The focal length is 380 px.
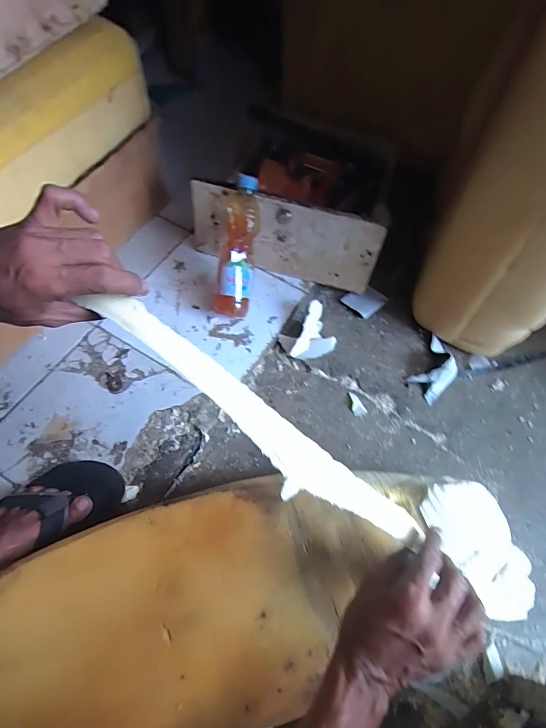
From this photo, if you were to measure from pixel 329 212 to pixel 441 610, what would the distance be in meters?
0.612

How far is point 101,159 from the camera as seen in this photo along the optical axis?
677 mm

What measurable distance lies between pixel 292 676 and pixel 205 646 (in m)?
0.108

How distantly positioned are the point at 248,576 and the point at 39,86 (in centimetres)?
69.6

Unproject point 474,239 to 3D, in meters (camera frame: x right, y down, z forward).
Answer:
(0.308, -0.184, 0.607)

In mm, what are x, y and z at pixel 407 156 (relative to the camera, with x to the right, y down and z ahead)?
(272, -408, 827)

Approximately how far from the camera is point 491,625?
491 millimetres

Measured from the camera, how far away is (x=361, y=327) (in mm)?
771

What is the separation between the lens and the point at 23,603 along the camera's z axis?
41.0cm

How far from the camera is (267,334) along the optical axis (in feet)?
2.432

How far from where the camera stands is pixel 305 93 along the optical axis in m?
0.958

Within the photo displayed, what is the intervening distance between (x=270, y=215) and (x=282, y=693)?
72.1 centimetres

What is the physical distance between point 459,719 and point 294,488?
1.449 feet

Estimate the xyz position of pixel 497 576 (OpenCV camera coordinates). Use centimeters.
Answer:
(28.6, 27.2, 44.5)

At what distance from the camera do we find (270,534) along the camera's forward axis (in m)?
0.476

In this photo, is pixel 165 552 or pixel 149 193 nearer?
pixel 165 552

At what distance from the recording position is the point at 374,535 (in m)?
0.461

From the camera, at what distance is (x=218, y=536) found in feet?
1.543

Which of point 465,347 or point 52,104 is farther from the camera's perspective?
point 465,347

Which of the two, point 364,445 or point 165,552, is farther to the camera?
point 364,445

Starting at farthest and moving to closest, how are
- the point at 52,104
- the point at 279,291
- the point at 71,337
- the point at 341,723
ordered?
the point at 279,291 → the point at 71,337 → the point at 52,104 → the point at 341,723

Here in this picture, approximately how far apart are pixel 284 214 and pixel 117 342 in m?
0.381

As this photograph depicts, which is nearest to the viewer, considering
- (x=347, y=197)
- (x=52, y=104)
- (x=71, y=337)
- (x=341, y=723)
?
(x=341, y=723)
